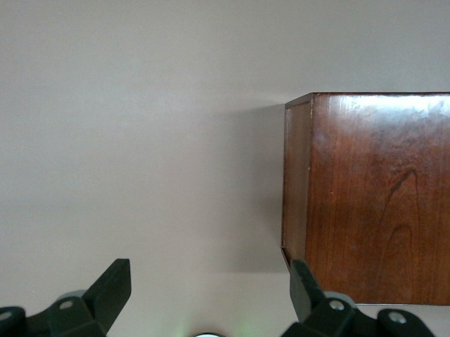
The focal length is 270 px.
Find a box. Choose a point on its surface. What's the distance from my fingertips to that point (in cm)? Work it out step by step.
Where the fingertips would meet: at (210, 274), depth: about 16.4 cm
Box: at (372, 197), depth: about 42.2 cm
Ahead = object depth - fingertip depth = 42.2 - 16.4 = 25.8 cm
Right of the fingertips: about 23.7 cm
Down from the fingertips: about -2.1 cm
Straight-line distance = sqrt(ahead^2 + right^2 + down^2) = sqrt(25.8^2 + 23.7^2 + (-2.1)^2) = 35.1 cm
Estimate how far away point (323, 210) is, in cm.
42.8
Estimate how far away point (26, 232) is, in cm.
67.1
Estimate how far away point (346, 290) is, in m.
0.448
